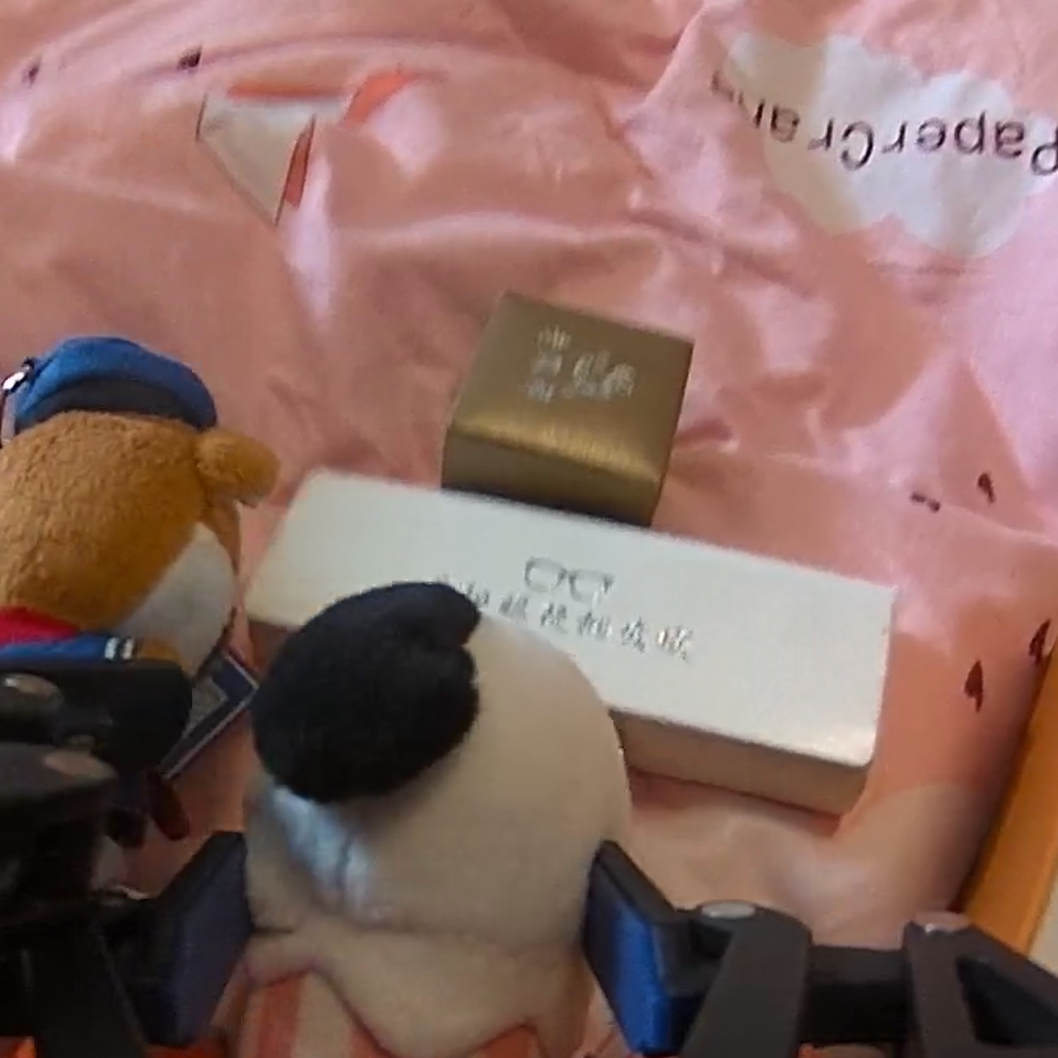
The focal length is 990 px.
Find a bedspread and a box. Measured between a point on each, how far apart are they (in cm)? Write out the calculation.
Bedspread: at (665, 46), depth ~ 41.1 cm
Box: at (569, 403), depth ~ 25.3 cm
Offset in the image plane ~ 23.8 cm
Depth offset = 41.1 - 25.3 = 15.8 cm
Straight-line distance = sqrt(offset in the image plane**2 + depth offset**2) = sqrt(23.8**2 + 15.8**2) = 28.6 cm
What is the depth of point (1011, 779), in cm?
22.6
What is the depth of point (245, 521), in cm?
27.4
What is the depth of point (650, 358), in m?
0.263
